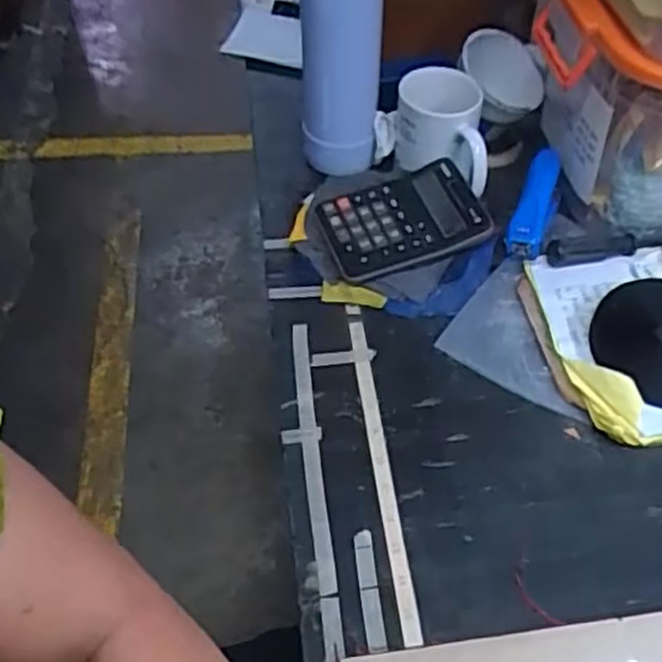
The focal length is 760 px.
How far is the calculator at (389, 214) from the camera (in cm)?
69.8
